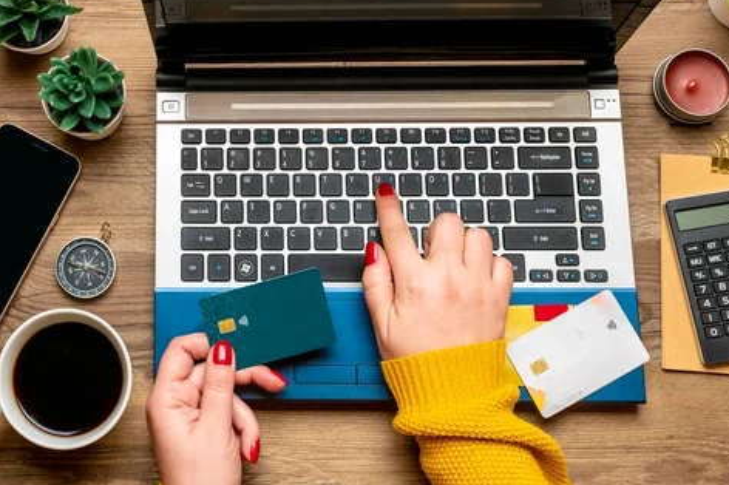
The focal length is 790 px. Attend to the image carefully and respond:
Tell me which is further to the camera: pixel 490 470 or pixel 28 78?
pixel 28 78

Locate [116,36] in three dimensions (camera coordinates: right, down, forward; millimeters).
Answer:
(-262, -218, 844)

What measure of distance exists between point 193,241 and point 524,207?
1.08 feet

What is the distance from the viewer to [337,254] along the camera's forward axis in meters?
0.78

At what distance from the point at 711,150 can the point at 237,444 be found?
1.87 feet

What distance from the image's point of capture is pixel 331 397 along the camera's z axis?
760 millimetres

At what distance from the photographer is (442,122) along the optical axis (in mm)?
803

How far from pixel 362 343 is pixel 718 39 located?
0.51m

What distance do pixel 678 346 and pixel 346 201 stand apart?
362 millimetres

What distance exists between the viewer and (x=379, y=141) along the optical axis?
31.5 inches

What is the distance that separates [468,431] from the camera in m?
0.70

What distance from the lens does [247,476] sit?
0.77m

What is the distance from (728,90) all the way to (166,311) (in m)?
0.62

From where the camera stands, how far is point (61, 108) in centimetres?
77

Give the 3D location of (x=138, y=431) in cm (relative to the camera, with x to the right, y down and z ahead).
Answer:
(-22, 18, 77)

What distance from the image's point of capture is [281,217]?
0.78 metres

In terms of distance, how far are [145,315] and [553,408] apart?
0.41 m

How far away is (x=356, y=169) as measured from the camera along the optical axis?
795mm

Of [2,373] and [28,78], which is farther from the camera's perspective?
[28,78]

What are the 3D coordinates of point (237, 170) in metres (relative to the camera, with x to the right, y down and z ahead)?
(-0.13, -0.07, 0.79)
